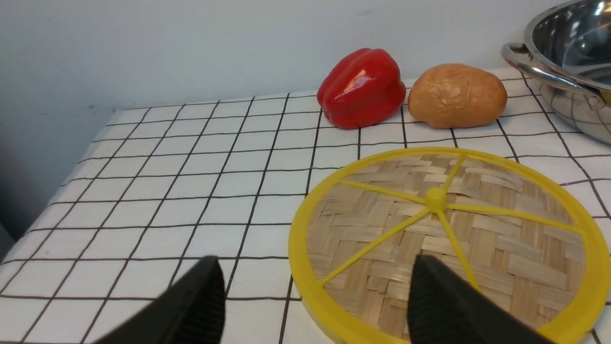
At what distance from the camera does the point at x=592, y=97 appear?
A: 40 mm
B: 82 mm
C: 349 mm
D: 169 mm
Answer: C
Can you estimate how far the point at x=399, y=244 is from the point at x=118, y=135?
A: 255 mm
B: 391 mm
Answer: B
Now find how far the point at x=592, y=97 is from the point at x=581, y=19.
A: 195 mm
B: 280 mm
Answer: A
What's the z-distance of the point at x=106, y=70 from the camera?
A: 556 mm
B: 297 mm
C: 158 mm
Answer: A
I want to know how far the point at x=581, y=19 is from the camera.
A: 140 mm
B: 261 mm
C: 75 mm
D: 489 mm
Answer: D
In terms of distance from the camera, does the point at x=195, y=312 exceed the point at x=264, y=87?
A: Yes
B: No
Answer: B
In terms of distance to the camera, which is greater: the point at x=118, y=135 or the point at x=399, y=244?
A: the point at x=118, y=135
B: the point at x=399, y=244
Answer: A
